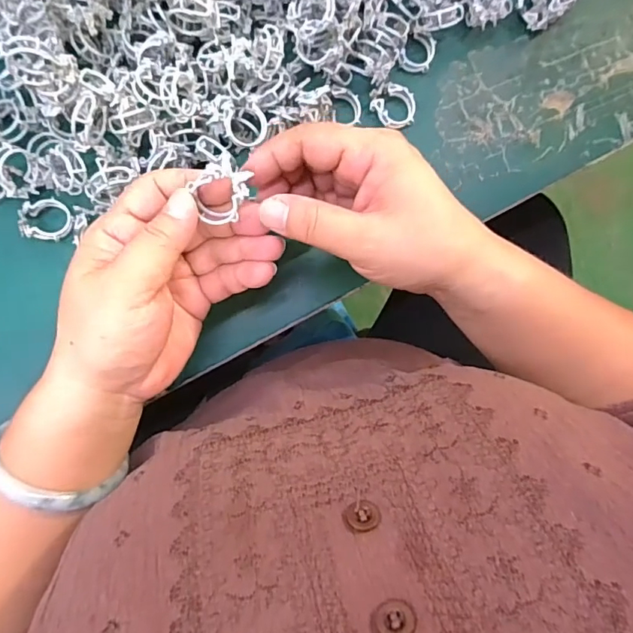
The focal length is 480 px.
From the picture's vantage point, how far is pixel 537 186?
328 mm

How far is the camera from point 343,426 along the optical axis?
0.222 m

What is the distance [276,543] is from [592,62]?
35.8 cm

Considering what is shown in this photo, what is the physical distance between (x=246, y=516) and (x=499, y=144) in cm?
28.2

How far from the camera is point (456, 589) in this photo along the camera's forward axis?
161 mm

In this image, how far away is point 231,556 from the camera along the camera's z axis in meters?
0.177

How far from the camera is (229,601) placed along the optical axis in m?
0.166

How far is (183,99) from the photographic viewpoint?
0.286 m

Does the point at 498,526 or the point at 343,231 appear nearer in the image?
the point at 498,526

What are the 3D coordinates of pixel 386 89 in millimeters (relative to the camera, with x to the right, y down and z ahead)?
(46, -148, 313)

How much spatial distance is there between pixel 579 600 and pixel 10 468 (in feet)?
0.798

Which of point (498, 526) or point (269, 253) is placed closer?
point (498, 526)

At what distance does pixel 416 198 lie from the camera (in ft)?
0.711

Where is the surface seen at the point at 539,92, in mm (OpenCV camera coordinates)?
(151, -152, 325)

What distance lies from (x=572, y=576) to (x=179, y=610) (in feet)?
0.438

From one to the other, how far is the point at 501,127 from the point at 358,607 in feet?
0.983

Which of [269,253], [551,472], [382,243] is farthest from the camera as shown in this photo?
[269,253]

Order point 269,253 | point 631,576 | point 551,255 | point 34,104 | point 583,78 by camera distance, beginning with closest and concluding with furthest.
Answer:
point 631,576 → point 269,253 → point 34,104 → point 583,78 → point 551,255

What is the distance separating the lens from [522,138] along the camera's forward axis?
324 mm

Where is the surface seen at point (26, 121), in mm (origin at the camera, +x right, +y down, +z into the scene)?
(-178, -120, 293)

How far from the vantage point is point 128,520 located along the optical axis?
7.84 inches

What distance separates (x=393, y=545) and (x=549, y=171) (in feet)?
0.890
